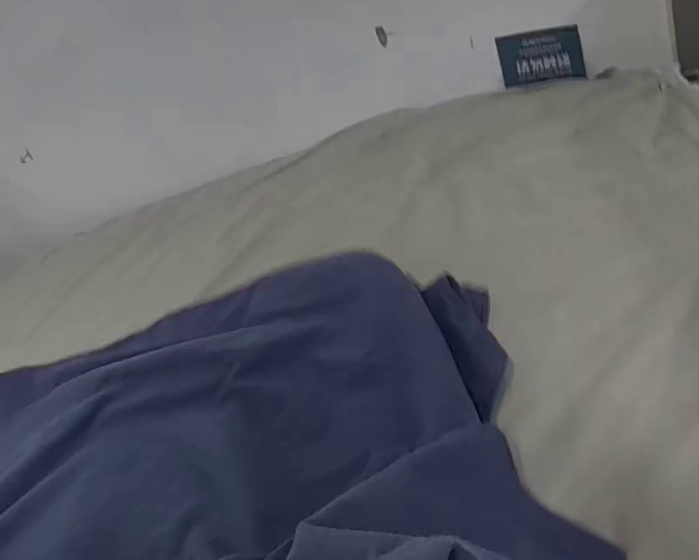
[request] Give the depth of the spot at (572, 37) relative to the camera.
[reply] It's 90.6 cm away.
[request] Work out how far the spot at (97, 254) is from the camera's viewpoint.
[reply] It's 92.3 cm away.
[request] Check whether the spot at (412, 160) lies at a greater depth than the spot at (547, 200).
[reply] Yes.
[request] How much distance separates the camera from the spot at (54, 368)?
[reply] The camera is 48.4 cm from the spot at (54, 368).
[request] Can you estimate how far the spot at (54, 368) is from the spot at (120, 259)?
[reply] That's roughly 36.6 cm.
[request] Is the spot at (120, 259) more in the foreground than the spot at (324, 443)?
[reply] No.
